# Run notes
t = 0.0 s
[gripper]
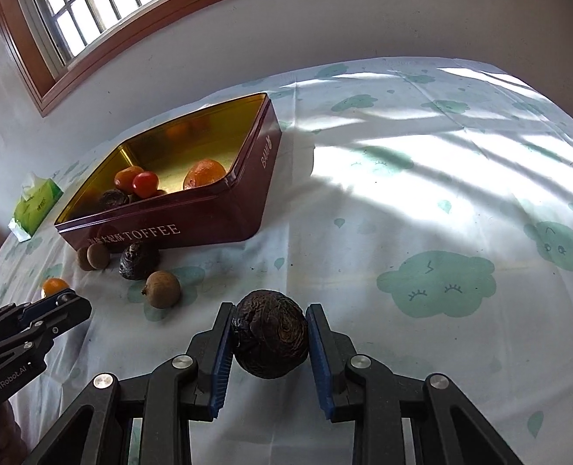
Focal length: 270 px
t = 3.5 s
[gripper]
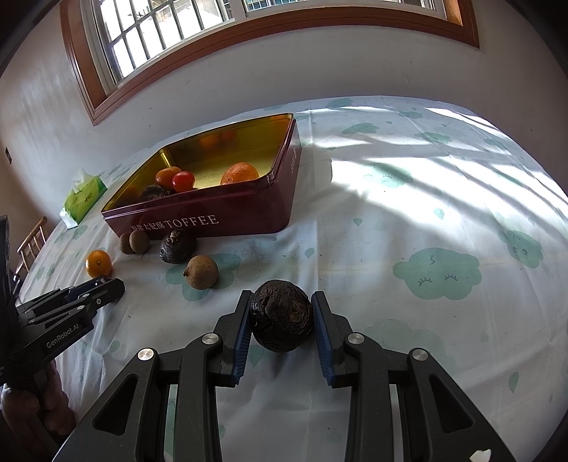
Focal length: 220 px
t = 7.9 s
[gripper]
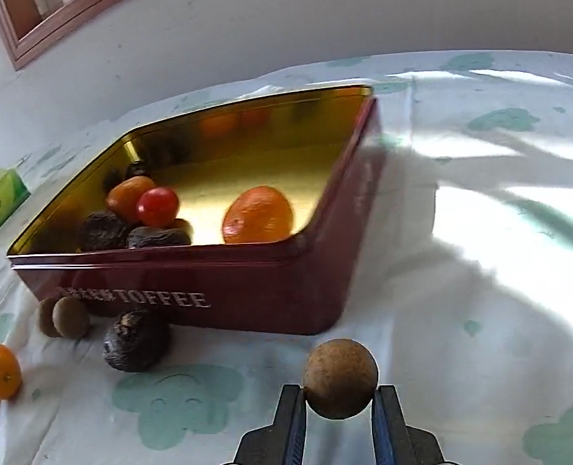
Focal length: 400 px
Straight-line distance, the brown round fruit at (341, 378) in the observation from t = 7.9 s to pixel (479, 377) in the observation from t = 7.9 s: 2.4 inches.
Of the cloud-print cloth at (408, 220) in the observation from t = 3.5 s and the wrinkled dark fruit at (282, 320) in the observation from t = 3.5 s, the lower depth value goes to the wrinkled dark fruit.
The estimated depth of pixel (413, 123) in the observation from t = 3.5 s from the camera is 11.5 inches.
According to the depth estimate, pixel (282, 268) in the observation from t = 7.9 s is 5.9 inches from the camera.
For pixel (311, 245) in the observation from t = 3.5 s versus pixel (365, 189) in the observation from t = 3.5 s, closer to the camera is pixel (311, 245) in the observation from t = 3.5 s.
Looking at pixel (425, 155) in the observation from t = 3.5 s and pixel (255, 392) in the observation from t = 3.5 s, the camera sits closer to pixel (255, 392) in the observation from t = 3.5 s.
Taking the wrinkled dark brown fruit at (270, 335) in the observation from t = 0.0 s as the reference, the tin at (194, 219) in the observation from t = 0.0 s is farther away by 3.3 inches.
